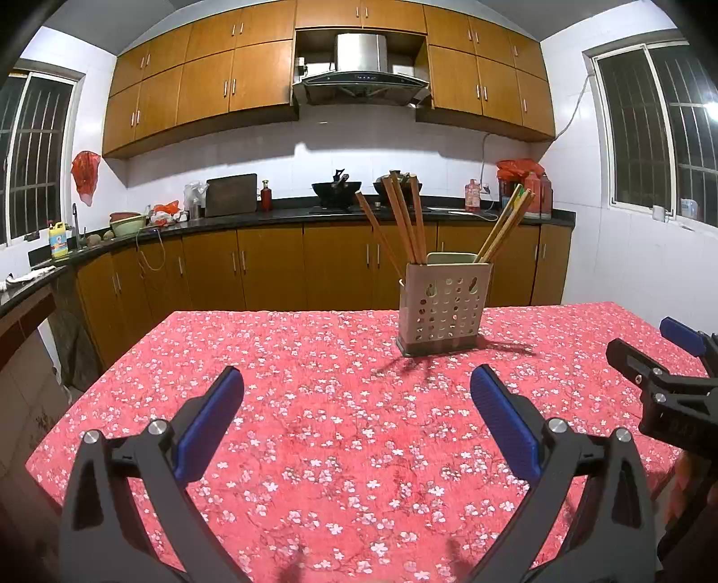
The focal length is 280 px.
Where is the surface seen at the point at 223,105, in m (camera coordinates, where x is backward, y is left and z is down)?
(-1.315, 0.867, -1.204)

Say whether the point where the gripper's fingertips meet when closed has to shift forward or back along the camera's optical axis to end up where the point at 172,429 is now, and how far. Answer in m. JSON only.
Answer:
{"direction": "back", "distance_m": 0.067}

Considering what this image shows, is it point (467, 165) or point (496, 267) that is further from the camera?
point (467, 165)

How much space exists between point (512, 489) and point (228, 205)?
214.0 centimetres

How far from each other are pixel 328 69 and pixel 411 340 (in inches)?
84.89

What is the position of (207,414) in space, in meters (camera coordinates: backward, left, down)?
(-0.077, 0.051, 0.041)

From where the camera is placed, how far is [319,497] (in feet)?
0.612

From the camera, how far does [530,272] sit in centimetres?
166.0

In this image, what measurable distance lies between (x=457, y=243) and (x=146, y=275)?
1.977 m

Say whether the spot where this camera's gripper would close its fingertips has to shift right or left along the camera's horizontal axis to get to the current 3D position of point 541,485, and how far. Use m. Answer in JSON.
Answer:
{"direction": "right", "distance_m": 0.046}

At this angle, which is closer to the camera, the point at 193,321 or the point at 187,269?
the point at 193,321

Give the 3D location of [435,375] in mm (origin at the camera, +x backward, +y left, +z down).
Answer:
(-356, -106, 114)

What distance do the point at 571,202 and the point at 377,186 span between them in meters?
1.512

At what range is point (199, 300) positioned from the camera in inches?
59.49

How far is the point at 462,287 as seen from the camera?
376 mm

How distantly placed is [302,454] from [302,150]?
2.012m

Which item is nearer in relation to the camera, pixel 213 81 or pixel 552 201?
pixel 213 81

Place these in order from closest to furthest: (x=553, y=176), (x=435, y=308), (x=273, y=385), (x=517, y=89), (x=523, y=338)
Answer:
(x=273, y=385)
(x=435, y=308)
(x=523, y=338)
(x=517, y=89)
(x=553, y=176)

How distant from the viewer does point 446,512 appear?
165 mm

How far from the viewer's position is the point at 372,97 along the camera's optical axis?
158.6 centimetres

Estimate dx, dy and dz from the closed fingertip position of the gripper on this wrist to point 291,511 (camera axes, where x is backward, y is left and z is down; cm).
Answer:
(-3.8, 5.5, 14.6)

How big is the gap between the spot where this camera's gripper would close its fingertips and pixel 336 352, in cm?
29.6

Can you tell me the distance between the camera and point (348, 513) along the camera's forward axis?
17.1 cm

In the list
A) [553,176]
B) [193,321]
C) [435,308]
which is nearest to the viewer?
[435,308]

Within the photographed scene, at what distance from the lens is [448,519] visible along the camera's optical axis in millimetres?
159

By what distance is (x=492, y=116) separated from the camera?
148.3 centimetres

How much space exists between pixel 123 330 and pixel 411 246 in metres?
1.727
